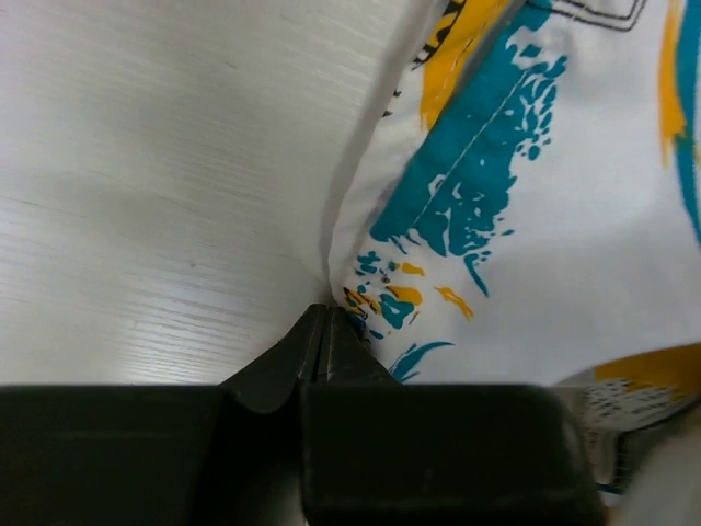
Camera distance of point (693, 288)? No need to be exact. 122 mm
i need the depth for point (210, 231)
No need to be exact. 122 mm
please estimate depth for point (458, 95)
No need to be exact. 95 mm
Tell me the distance from the camera to point (161, 143). No need to be exact. 102 mm
Now find how far point (575, 47) is from point (567, 114). No need to be exact. 14 mm
What's the camera depth reading for point (256, 59)? No need to be exact. 90 mm
Depth estimate for point (575, 47), please. No need to be exact. 87 mm
Need depth of point (567, 114) from the camera. No need to be exact. 96 mm
